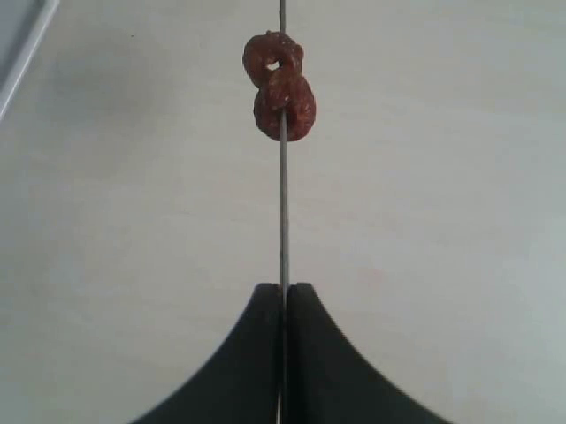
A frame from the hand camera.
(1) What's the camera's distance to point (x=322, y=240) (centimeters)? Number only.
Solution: 25.2
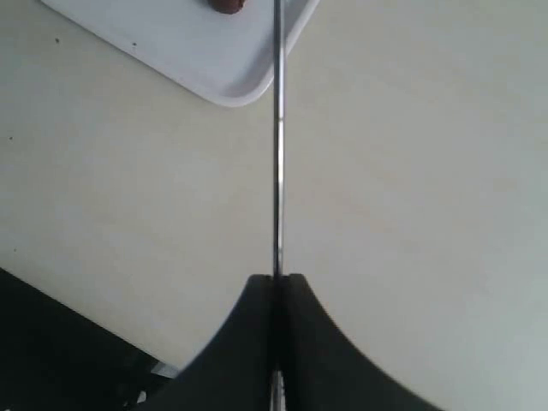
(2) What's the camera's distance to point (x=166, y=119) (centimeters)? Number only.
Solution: 30.7
